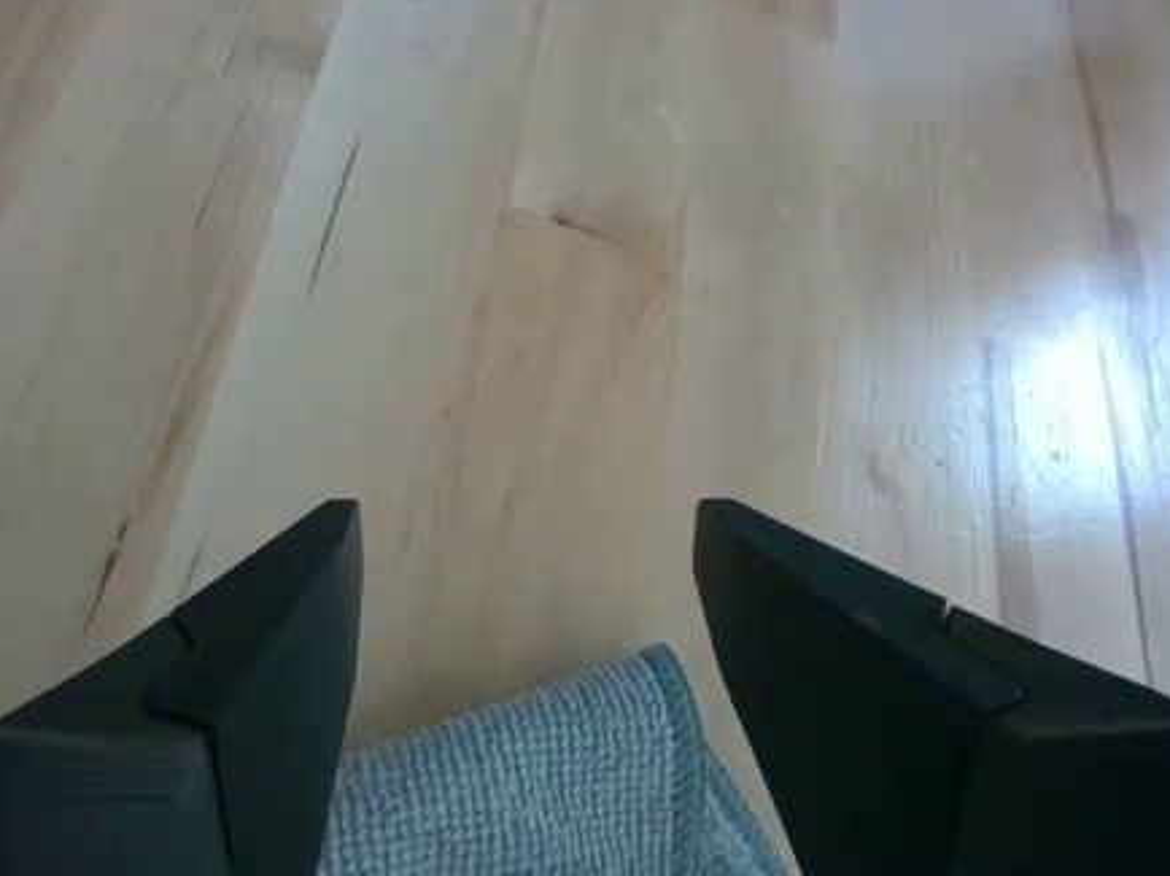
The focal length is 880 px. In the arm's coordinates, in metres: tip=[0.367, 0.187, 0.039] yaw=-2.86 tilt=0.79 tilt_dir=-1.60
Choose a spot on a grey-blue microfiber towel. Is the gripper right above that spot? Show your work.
Grey-blue microfiber towel: at (559, 783)
Spot straight below the gripper: (443, 600)
Gap right in the picture ~ 0.018 m
Gap up in the picture ~ -0.030 m
Picture right, in the arm's axes = (cos(yaw), sin(yaw)) = (cos(-2.86), sin(-2.86)) = (-0.961, -0.278)
Picture up, in the arm's axes = (-sin(yaw), cos(yaw)) = (0.278, -0.961)
Move = gap right * picture right + gap up * picture up = 0.018 * (-0.961, -0.278) + (-0.030) * (0.278, -0.961) = (-0.026, 0.024) m
New position = tip + move = (0.367, 0.187) + (-0.026, 0.024) = (0.341, 0.211) m
Distance to move = sqrt((-0.026)**2 + 0.024**2) = 0.035 m
Lined up (within 0.02 m)? 0.035 >= 0.02, so no
